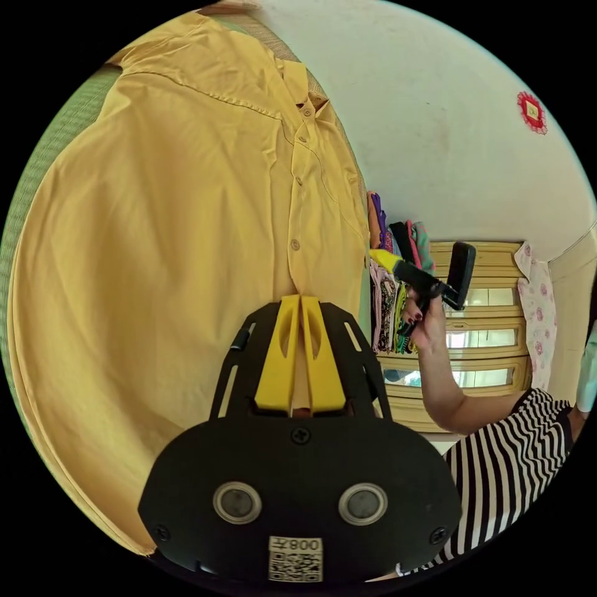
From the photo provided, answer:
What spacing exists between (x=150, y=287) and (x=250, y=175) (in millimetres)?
149

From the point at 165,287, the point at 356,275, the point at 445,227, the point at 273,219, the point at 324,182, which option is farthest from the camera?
the point at 445,227

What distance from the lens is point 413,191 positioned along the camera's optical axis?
0.907 meters

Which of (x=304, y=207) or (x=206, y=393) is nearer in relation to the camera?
(x=206, y=393)

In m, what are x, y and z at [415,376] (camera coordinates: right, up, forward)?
(1.203, -0.753, 1.526)

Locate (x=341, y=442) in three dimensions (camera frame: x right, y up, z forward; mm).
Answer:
(13, -44, 45)

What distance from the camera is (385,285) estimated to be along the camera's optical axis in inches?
33.07

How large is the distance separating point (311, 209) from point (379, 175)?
946 millimetres

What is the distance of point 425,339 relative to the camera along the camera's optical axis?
0.255 meters

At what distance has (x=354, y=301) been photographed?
0.465 metres

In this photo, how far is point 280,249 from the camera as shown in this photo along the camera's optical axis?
7.95 inches

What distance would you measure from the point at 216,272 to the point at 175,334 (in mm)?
56

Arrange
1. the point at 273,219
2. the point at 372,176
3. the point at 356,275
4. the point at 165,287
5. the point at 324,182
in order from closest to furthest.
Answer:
the point at 165,287, the point at 273,219, the point at 324,182, the point at 356,275, the point at 372,176

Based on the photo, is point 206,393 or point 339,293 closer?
point 206,393

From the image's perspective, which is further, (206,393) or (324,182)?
(324,182)

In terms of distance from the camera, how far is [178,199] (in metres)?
0.092

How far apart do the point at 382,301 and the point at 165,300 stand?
89.6cm

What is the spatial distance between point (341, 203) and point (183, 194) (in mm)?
401

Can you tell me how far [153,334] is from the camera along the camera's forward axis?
0.085 metres

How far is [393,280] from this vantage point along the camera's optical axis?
0.847m

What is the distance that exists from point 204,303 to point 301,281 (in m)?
0.145

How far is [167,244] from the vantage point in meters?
0.090

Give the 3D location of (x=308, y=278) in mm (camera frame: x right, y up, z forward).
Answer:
(11, 39, 256)
